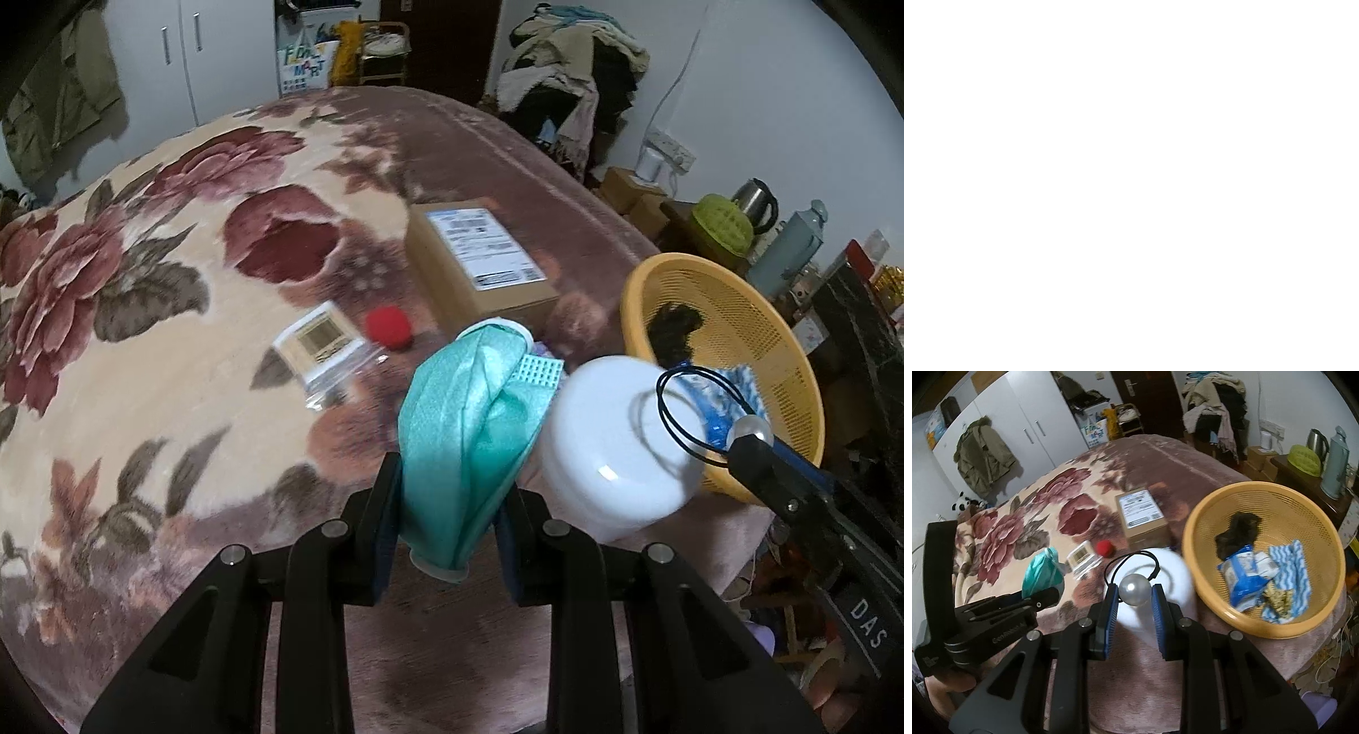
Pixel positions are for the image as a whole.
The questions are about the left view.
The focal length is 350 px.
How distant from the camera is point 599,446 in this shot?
15.5cm

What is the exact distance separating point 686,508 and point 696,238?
0.90m

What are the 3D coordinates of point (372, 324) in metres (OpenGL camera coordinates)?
(-0.073, 0.049, -0.316)

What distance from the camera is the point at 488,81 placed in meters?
1.80

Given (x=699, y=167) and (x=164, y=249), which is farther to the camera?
(x=699, y=167)

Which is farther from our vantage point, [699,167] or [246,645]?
[699,167]

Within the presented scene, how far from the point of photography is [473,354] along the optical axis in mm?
100

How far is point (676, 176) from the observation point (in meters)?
1.13

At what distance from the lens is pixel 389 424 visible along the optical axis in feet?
0.94

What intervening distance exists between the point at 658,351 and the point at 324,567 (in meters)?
0.35

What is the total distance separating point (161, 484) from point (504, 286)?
1.216ft

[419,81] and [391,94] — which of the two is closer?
[391,94]

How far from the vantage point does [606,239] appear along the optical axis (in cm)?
43.7

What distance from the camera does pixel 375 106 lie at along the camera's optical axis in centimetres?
64.2

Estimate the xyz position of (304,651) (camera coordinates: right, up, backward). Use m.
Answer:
(-0.025, -0.047, -0.042)

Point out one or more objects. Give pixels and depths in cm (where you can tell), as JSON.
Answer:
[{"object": "yellow mesh basket", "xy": [751, 317]}, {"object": "label", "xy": [323, 351], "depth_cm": 30.0}, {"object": "cardboard box", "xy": [481, 260], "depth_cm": 31.2}, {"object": "bed cover", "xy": [142, 317]}, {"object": "crumpled teal face mask", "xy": [470, 424], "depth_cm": 9.1}, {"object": "red pompom", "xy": [388, 328], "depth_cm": 31.0}]

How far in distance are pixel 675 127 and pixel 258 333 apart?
172.5 centimetres

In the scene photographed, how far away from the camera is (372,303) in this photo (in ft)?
1.18
